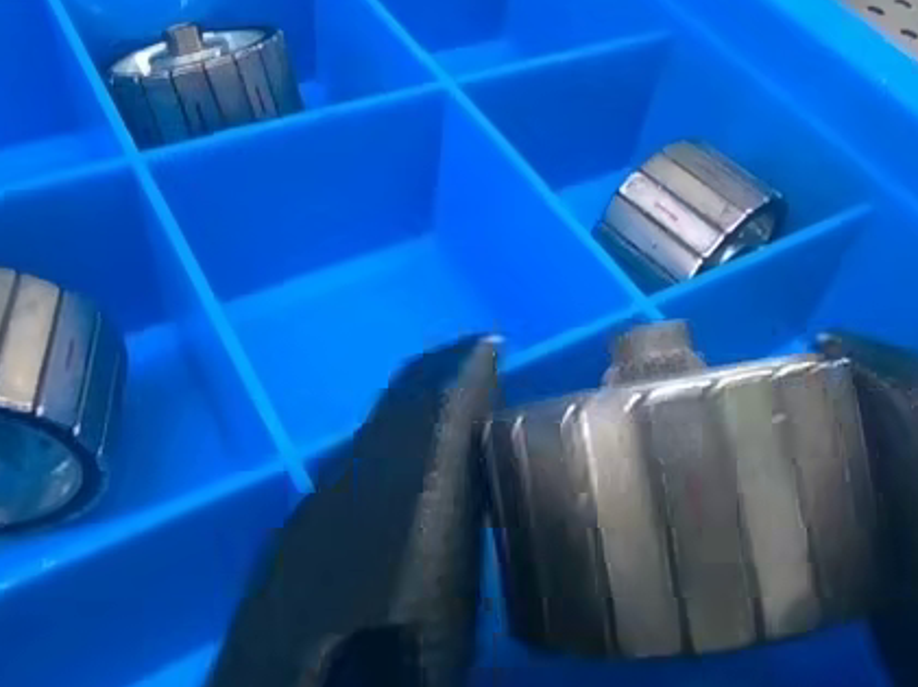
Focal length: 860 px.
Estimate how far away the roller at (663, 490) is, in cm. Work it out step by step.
Physical size ≈ 3.7 cm
Edges: (494, 514), (868, 463)
Size in pixels = sqrt((868 - 494)^2 + (514 - 463)^2) = 377 px
Depth = focal length * physical size / size in pixels = 860 * 3.7 / 377 = 8.4 cm
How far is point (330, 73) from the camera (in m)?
0.183
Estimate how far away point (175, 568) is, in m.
0.096
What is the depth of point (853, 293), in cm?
15.1
